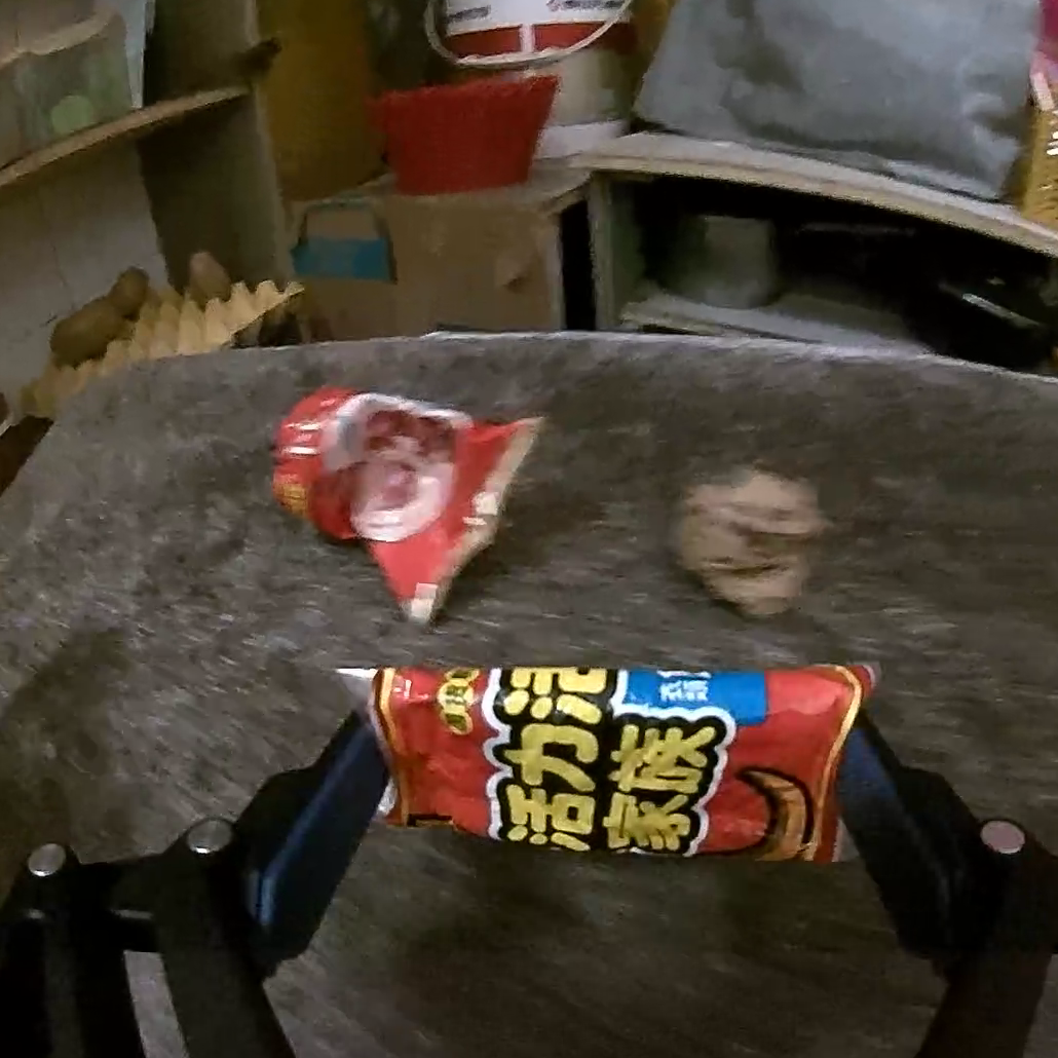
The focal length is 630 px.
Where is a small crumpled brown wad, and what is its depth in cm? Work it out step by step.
Position in the image: (750, 532)
Opposite edges: (678, 512), (808, 560)
Size in pixels = √((808 - 678)² + (560 - 512)²) = 139 px
Real size ≈ 4.5 cm
Distance = focal length × real size / size in pixels = 630 × 4.5 / 139 = 20.4 cm
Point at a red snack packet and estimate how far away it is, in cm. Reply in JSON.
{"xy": [616, 764], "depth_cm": 10.4}
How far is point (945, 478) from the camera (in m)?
0.249
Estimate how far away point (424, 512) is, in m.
0.213
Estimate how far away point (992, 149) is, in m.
0.487
